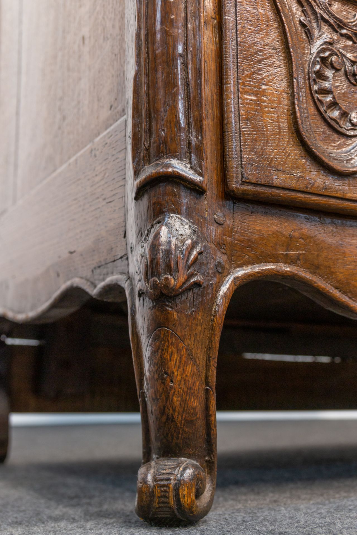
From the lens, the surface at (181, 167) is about 0.83 meters away.
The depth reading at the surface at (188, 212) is 0.84 meters.
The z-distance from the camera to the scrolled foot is 0.79 meters.
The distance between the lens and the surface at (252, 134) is 0.87 meters.
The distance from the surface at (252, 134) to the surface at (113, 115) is 0.19 meters.
